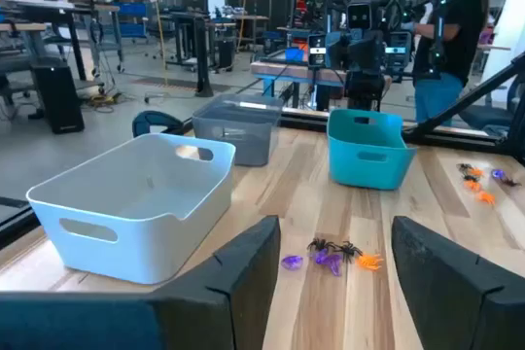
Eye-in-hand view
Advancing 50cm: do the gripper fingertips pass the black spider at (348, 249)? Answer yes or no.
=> Yes
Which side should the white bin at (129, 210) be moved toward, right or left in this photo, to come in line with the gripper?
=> right
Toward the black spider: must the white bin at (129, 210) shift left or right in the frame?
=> right
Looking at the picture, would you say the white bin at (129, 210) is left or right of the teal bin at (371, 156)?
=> left
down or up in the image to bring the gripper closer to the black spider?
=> down
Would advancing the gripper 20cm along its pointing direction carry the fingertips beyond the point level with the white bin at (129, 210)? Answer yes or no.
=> No
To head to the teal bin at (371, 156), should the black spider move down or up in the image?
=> up
